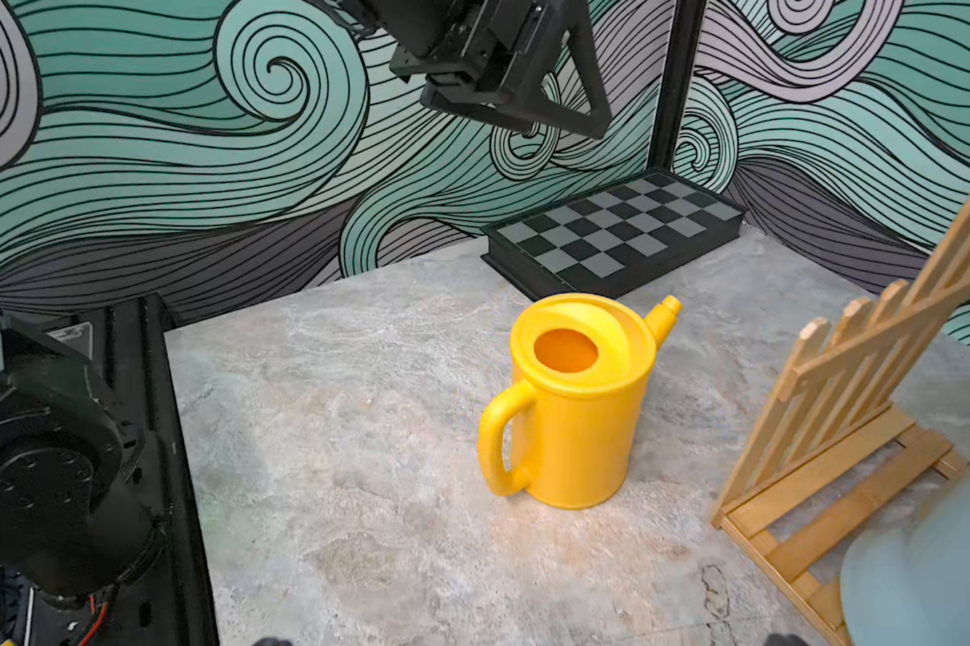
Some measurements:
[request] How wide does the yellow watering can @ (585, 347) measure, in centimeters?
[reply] 8.6 cm
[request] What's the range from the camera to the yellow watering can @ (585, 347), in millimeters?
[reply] 328 mm
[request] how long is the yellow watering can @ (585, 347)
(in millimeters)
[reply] 142 mm
